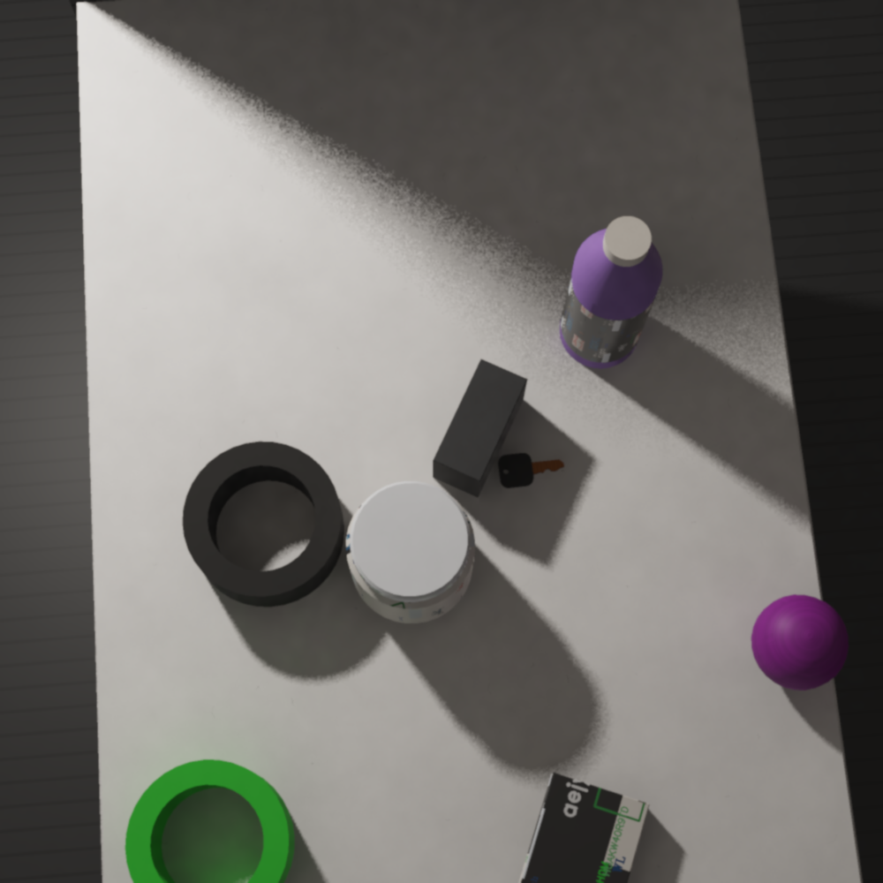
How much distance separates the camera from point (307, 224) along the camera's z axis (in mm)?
1261

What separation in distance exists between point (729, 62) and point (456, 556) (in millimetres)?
478

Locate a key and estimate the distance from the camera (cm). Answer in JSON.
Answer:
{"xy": [523, 469], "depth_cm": 121.0}

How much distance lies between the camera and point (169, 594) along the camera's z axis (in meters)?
1.188

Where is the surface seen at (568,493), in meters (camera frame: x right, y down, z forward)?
(0.093, 0.038, 1.209)

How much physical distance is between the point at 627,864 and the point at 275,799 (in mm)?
243

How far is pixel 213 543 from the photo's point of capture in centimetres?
114.9

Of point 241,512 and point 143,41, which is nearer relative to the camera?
point 241,512

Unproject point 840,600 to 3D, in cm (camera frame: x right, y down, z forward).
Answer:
(48.0, 19.2, 197.4)

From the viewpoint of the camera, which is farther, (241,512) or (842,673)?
(842,673)

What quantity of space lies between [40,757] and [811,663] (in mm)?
1103

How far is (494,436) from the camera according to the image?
116.4 centimetres

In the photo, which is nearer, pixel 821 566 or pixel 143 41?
pixel 143 41

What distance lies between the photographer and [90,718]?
6.345ft

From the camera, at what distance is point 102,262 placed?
49.30 inches

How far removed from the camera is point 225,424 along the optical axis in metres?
1.221

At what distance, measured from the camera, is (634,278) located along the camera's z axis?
3.556 feet

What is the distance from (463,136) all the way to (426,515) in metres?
0.337
